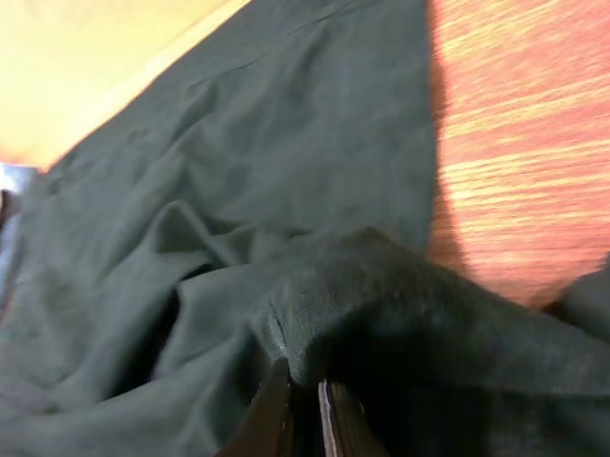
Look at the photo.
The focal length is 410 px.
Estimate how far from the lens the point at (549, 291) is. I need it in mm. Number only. 126
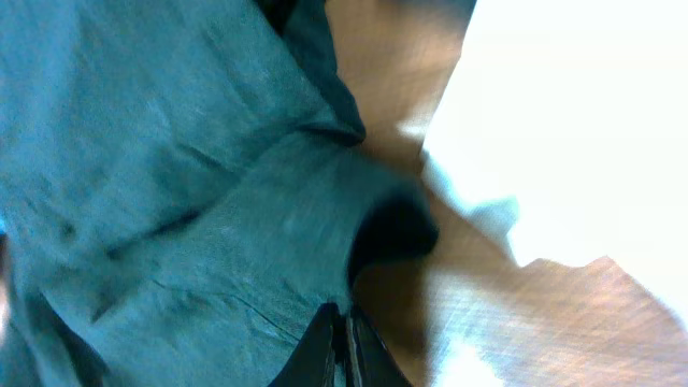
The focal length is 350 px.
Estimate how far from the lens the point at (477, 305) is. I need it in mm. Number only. 106
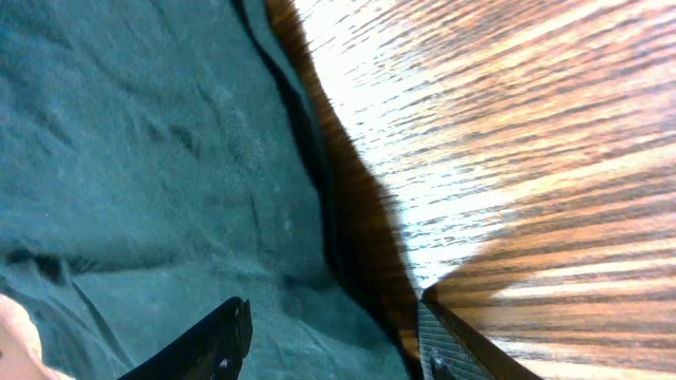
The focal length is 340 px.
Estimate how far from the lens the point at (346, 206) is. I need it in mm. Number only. 93
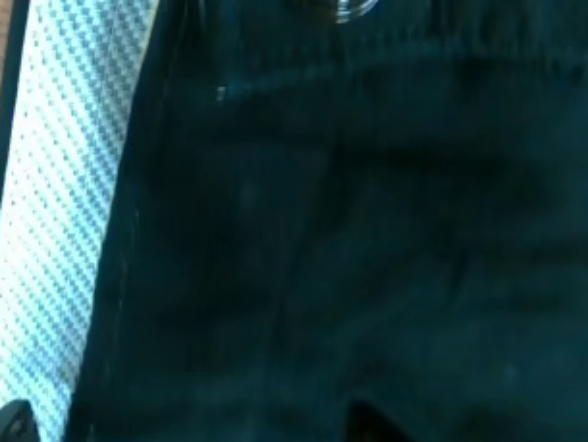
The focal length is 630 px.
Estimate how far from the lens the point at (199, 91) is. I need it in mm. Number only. 100
